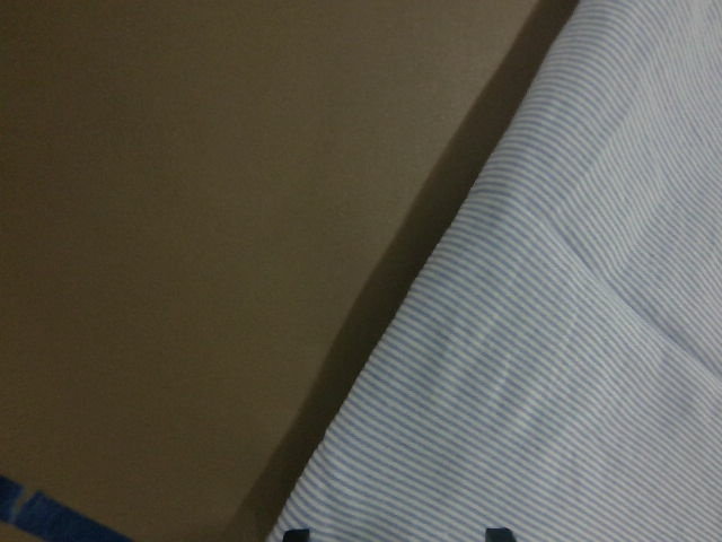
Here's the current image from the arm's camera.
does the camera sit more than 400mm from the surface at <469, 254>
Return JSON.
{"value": false}
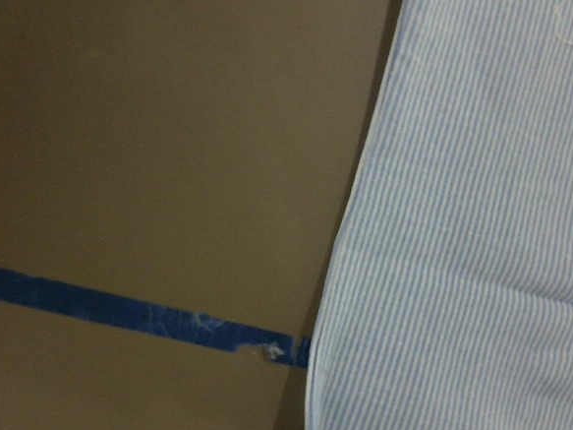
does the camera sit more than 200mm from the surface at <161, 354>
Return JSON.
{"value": false}
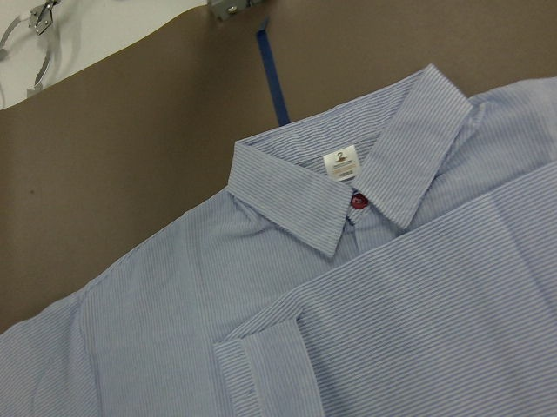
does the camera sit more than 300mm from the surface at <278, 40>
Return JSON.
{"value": true}
